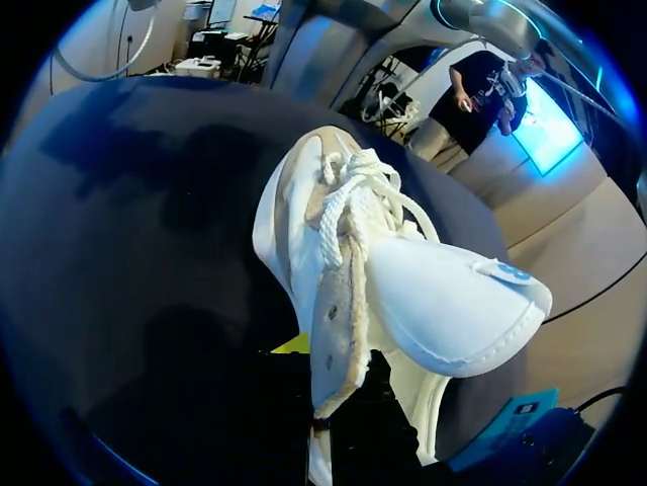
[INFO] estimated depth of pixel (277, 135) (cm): 26.9
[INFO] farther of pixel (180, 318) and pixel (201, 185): pixel (201, 185)
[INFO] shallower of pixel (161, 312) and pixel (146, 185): pixel (161, 312)
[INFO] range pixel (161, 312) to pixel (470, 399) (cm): 41.8
